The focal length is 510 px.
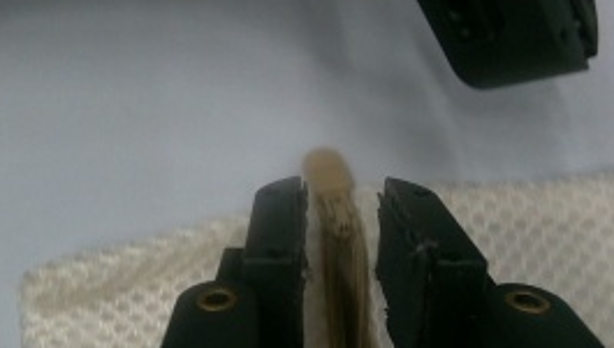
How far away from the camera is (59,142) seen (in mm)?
138

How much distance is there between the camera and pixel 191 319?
2.49 inches

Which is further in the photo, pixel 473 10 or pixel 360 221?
pixel 360 221

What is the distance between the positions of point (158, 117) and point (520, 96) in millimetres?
101

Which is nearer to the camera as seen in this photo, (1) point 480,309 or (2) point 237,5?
(1) point 480,309

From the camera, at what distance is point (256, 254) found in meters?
0.07

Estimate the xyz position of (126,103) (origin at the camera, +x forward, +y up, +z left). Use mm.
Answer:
(143, 20, 52)

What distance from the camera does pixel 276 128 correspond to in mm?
139

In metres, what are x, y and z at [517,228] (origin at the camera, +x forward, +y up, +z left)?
(0.123, -0.013, -0.051)

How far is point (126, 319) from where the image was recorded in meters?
0.11

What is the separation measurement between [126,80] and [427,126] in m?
0.09

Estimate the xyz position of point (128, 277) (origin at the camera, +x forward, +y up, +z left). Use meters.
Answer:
(0.116, -0.024, 0.042)

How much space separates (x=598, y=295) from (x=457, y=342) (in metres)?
0.07

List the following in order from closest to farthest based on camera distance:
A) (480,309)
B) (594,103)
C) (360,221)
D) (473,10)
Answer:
(480,309) < (473,10) < (360,221) < (594,103)

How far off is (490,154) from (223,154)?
71mm

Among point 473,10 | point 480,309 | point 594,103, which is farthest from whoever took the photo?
point 594,103

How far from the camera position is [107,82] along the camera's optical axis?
0.480 feet

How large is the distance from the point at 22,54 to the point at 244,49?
2.65 inches

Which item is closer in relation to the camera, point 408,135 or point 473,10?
point 473,10

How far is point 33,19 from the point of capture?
15.7 centimetres

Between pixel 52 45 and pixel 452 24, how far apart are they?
0.390 ft

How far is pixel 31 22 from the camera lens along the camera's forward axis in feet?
0.51

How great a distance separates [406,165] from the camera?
0.13 meters
